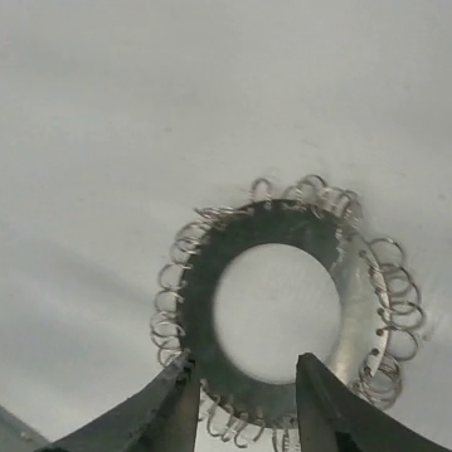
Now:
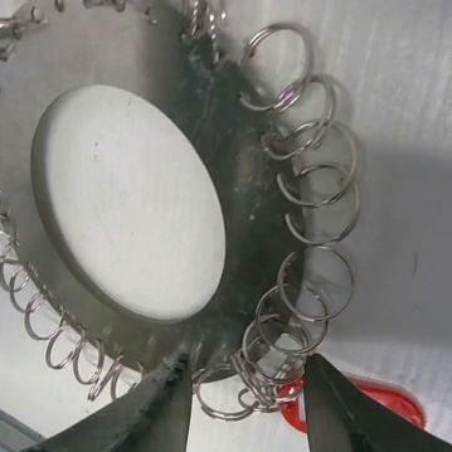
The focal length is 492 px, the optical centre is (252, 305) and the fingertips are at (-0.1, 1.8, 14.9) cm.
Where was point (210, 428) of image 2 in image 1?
out of view
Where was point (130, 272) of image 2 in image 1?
[261, 352]
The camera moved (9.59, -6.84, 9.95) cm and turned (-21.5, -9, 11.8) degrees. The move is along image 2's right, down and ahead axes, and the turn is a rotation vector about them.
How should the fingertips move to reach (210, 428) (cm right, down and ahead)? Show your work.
Match in image 1: out of view, so can't triangulate
Depth ≈ 20.5 cm
Right of the camera = (x - centre x) · depth / focal length = (210 - 252) · 20.5 / 492 = -1.8 cm
Down from the camera = (y - centre y) · depth / focal length = (428 - 305) · 20.5 / 492 = 5.1 cm
Offset = (right, down, depth) - fingertips = (-1.8, 5.1, 20.5) - (-0.1, 1.8, 14.9) = (-1.7, 3.3, 5.6) cm
Would closing now pinch that exact spot? no
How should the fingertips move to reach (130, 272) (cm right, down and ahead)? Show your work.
Match in image 1: (261, 352)
Lens distortion: small
Corrected for the turn = (261, 352) rotated by (21.5, 9, -11.8) degrees = (331, 152)
Disparity in x = 331 - 130 = 201 px
Pixels from centre = 331 - 252 = 79 px
Depth = (focal length · move right - pixels from centre · move ahead) / disparity = (492 · 9.59 - 79 · 9.95) / 201 = (4718.28 - 786.05) / 201 = 3932.23 / 201 = 19.6 cm
Right of the camera = (x - centre x) · depth / focal length = (130 - 252) · 19.6 / 492 = -4.9 cm
Down from the camera = (y - centre y) · depth / focal length = (272 - 305) · 19.6 / 492 = -1.3 cm
Offset = (right, down, depth) - fingertips = (-4.9, -1.3, 19.6) - (-0.1, 1.8, 14.9) = (-4.8, -3.1, 4.7) cm
Would closing now pinch that exact spot? no
